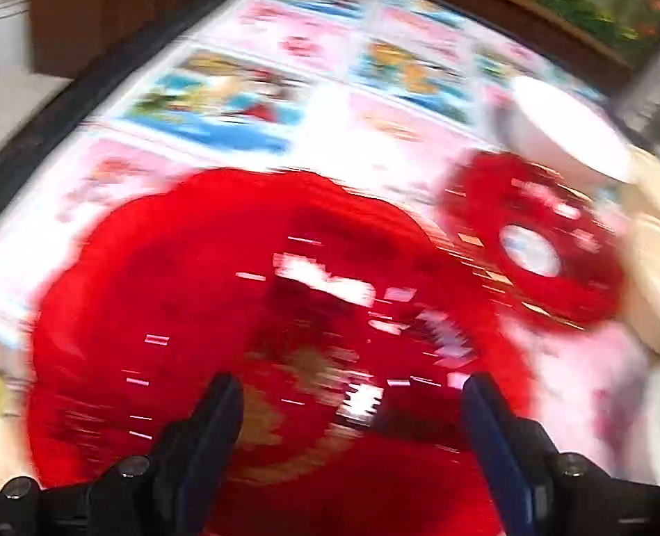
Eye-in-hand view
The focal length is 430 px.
Please give distance of the surface at column 195, row 425 from the surface at column 357, row 90. No need to be exact.

I'd say 13 inches.

Depth estimate for the surface at column 352, row 450, please. No need to be exact.

It's roughly 7 inches from the lens.

Which sits closer to the camera, the surface at column 74, row 329 or the surface at column 73, row 55, in this frame?

The surface at column 74, row 329, by the look of it.

How far away does the surface at column 195, row 425 sit from the point where this was shot? No need to be exact.

Approximately 3 inches.

